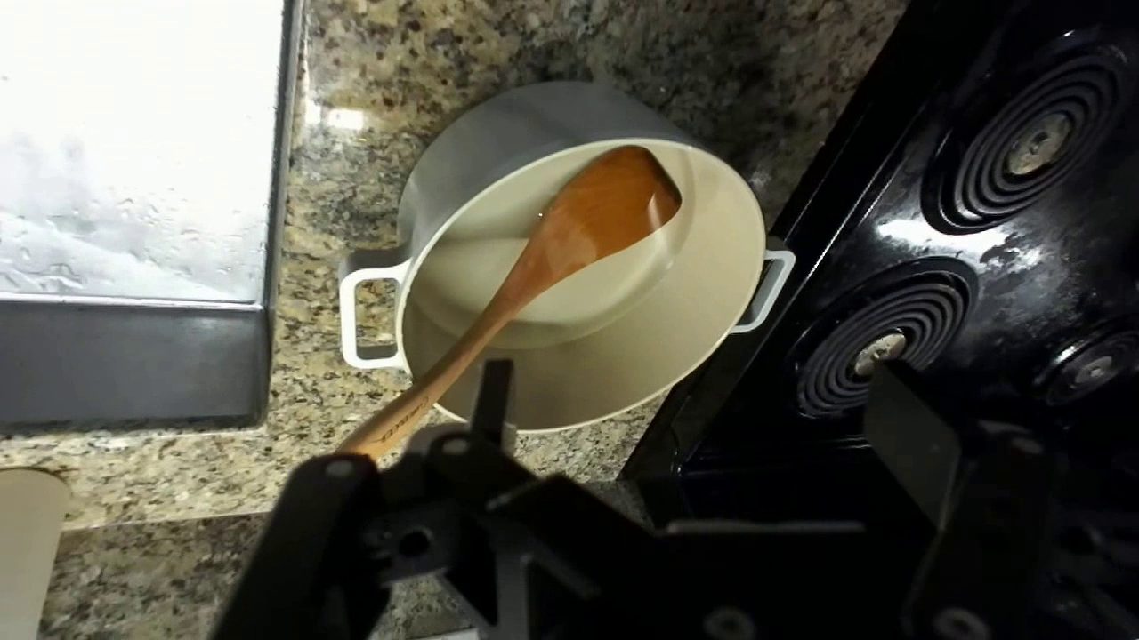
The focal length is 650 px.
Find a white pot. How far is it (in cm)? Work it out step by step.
Pixel: (704, 293)
Opposite edges: (412, 171), (688, 374)
Apparent span = √((688 − 412)² + (374 − 171)²) = 343 px
True span ≈ 24.5 cm
Distance = focal length × true span / apparent span = 650 × 24.5 / 343 = 46.4 cm
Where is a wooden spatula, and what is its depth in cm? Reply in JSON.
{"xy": [538, 267], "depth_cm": 44.4}
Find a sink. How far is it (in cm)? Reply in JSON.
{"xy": [133, 365], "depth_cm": 55.7}
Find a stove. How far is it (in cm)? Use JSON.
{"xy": [1024, 293], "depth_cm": 67.8}
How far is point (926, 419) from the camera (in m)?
0.13
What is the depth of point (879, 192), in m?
0.51
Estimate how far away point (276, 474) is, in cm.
58.4
